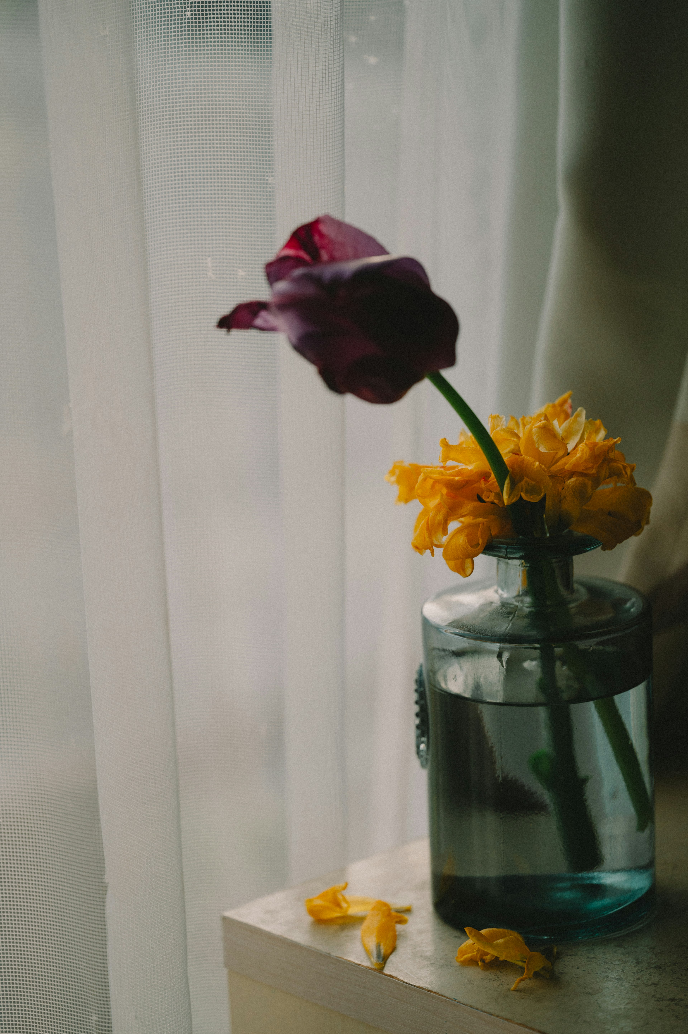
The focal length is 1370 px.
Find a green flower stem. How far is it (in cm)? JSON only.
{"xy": [562, 744], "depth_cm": 49.9}
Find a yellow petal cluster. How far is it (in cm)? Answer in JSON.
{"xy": [534, 477], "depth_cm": 48.6}
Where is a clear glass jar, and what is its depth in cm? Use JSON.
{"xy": [538, 747], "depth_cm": 49.9}
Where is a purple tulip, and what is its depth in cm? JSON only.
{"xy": [354, 312], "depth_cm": 41.2}
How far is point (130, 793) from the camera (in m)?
0.54
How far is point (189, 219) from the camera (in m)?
0.56
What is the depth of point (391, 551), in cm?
68.5
